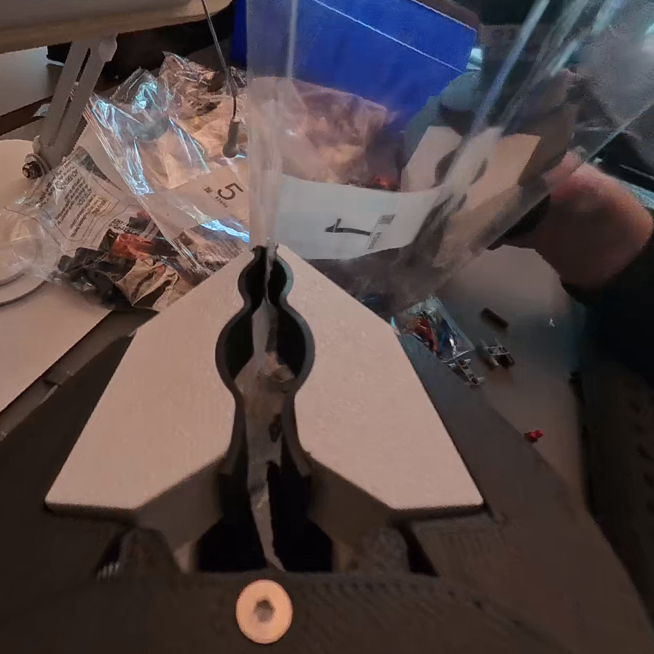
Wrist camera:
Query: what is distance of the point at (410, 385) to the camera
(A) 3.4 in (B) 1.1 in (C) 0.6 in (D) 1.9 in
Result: (A) 3.4 in
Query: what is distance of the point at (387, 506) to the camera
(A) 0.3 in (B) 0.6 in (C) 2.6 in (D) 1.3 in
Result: (C) 2.6 in
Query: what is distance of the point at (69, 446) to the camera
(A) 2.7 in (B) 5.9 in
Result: (A) 2.7 in
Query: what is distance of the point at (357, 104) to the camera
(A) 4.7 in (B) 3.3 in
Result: (A) 4.7 in
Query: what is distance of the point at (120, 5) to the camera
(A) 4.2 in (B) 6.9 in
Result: (B) 6.9 in
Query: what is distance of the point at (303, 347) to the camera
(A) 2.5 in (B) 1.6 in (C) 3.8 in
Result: (C) 3.8 in
